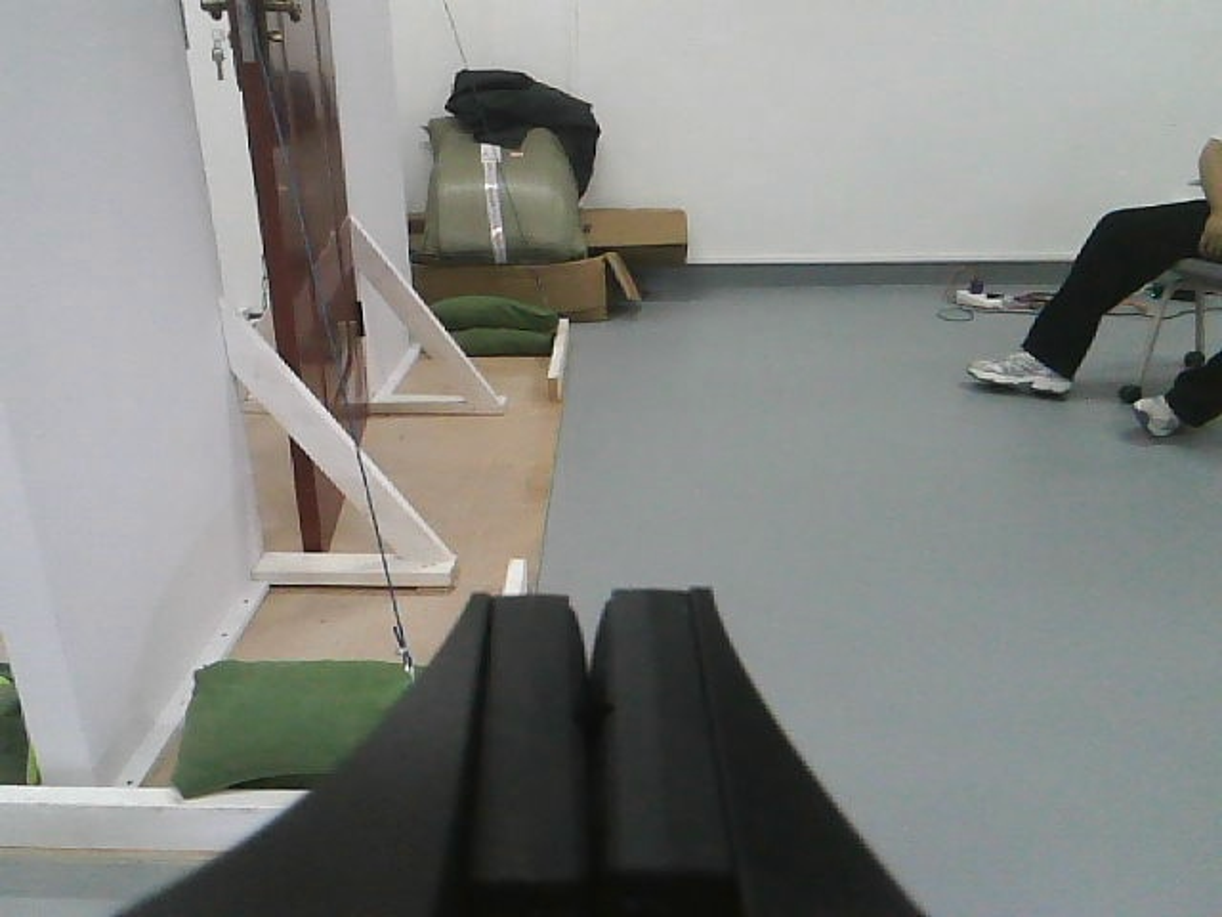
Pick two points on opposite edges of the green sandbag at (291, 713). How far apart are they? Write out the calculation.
Real size ≈ 16.4 cm
Opposite edges: (291, 661), (291, 786)
Size in the image = 786 − 661 = 125 px
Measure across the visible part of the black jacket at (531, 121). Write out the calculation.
Real size ≈ 61.5 cm
Opposite edges: (455, 81), (595, 155)
Size in the image = √((595 − 455)² + (155 − 81)²) = 158 px
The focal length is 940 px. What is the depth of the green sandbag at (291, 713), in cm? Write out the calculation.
Depth = focal length × real size ÷ size in the image = 940 × 16.4 ÷ 125 = 123.3 cm
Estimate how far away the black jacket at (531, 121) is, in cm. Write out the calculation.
Depth = focal length × real size ÷ size in the image = 940 × 61.5 ÷ 158 = 365.9 cm
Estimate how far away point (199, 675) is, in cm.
131.7
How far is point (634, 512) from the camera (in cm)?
217.3
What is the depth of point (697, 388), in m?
2.961
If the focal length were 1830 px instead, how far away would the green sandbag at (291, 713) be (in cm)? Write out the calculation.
Depth = focal length × real size ÷ size in the image = 1830 × 16.4 ÷ 125 = 240.1 cm
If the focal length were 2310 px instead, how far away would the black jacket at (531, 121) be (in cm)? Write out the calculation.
Depth = focal length × real size ÷ size in the image = 2310 × 61.5 ÷ 158 = 899.1 cm
